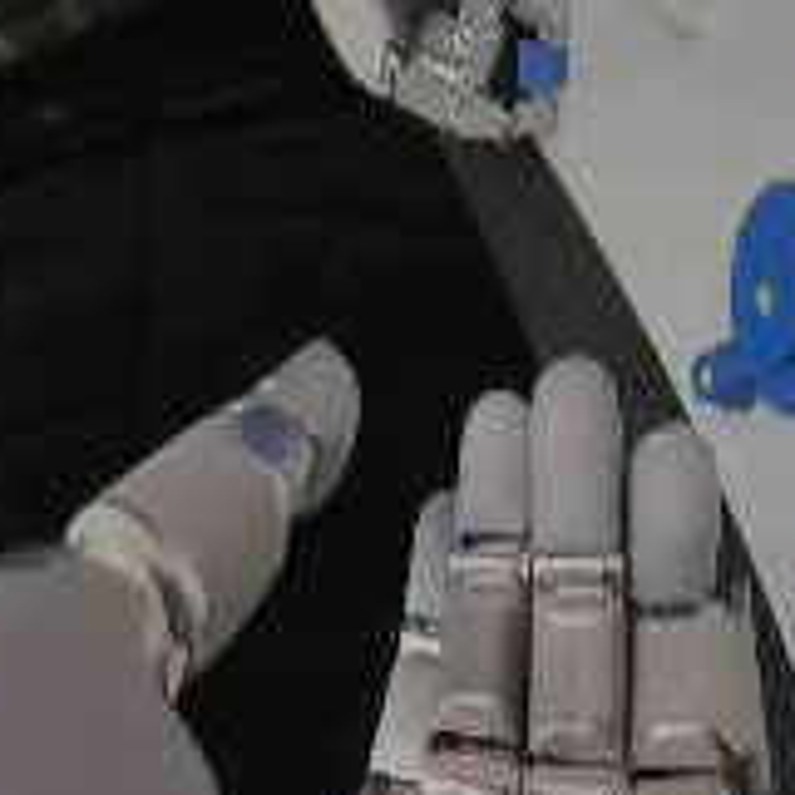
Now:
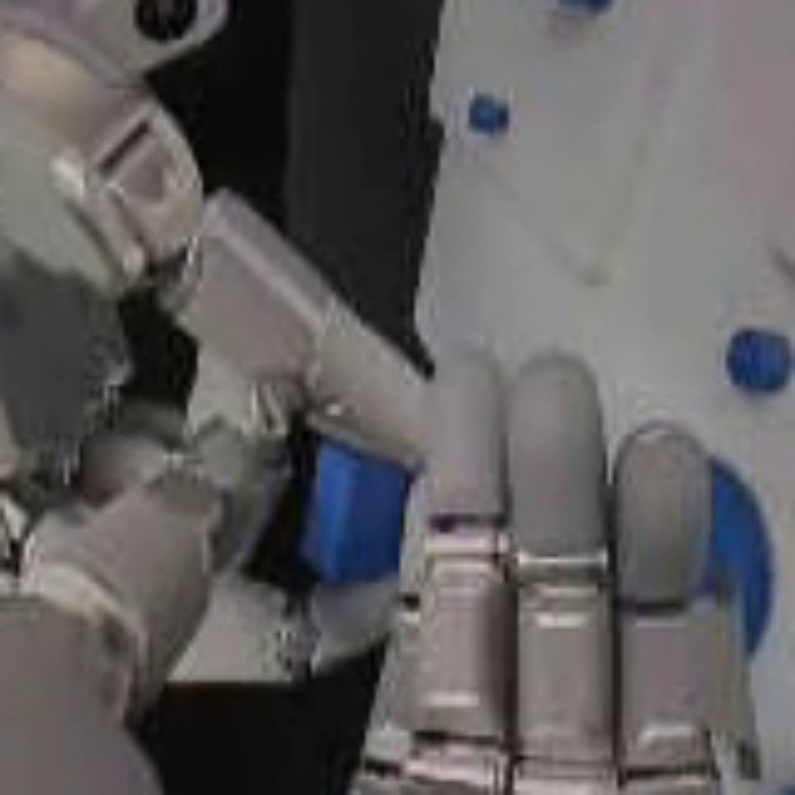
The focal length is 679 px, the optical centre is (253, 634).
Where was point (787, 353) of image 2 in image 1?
out of view
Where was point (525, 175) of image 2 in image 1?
out of view
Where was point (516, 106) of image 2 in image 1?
out of view
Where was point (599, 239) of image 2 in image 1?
out of view
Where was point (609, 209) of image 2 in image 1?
out of view
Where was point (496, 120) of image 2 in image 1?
out of view
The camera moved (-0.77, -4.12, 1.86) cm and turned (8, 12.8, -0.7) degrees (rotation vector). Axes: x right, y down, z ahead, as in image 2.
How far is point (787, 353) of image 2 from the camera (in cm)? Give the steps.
Match in image 1: out of view, so can't triangulate
Depth ~ 13.8 cm
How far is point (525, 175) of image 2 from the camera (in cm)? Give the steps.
Match in image 1: out of view, so can't triangulate
Depth ~ 22.9 cm
